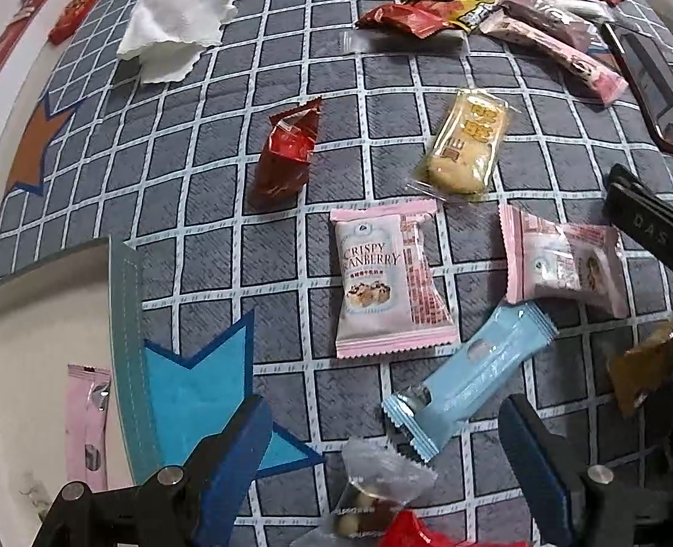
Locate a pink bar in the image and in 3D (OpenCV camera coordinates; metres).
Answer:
(87,423), at (-0.160, 0.088, 0.179)

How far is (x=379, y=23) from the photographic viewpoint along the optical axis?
233 mm

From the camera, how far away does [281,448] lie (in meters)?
0.178

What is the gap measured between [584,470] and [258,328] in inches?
6.52

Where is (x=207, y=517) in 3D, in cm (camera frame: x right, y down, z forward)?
(-2.9, 5.0, 6.3)

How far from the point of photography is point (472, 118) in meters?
0.201

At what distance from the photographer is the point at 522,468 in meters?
0.079

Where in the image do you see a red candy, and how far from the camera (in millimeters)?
[285,150], 191 millimeters

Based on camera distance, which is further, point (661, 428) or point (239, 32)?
point (239, 32)

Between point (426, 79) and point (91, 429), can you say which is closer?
point (91, 429)

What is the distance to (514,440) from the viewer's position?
87mm

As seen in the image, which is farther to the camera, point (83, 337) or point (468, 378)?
point (83, 337)

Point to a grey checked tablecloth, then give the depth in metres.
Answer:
(201, 158), 0.228 metres

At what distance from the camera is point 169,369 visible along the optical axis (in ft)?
0.635

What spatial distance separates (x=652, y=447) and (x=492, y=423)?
12.0 cm

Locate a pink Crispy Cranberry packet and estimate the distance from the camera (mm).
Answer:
(387, 278), 175 mm

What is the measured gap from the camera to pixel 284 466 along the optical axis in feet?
0.572

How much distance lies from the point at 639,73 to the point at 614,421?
0.296 meters

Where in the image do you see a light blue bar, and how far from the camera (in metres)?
[471, 375], 0.163 metres

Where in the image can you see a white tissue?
[176, 23]

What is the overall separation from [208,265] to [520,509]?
0.731ft

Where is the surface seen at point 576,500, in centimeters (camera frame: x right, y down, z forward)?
(4.9, 4.7, 5.4)

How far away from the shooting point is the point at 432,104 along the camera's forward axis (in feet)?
0.723
